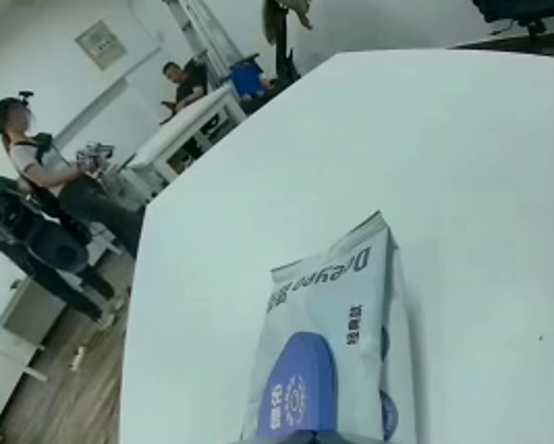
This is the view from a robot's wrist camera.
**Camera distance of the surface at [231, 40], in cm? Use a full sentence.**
In this image, the depth of the surface at [231, 40] is roughly 344 centimetres.

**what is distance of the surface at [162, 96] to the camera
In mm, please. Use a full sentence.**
The surface at [162, 96] is at a depth of 4092 millimetres.

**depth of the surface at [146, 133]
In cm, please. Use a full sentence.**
From the viewpoint of this photo, the surface at [146, 133] is 403 centimetres away.

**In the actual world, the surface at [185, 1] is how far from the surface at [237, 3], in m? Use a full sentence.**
The vector from the surface at [185, 1] to the surface at [237, 3] has a length of 0.60 metres.

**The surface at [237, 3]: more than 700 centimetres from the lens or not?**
No

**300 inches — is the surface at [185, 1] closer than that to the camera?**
Yes

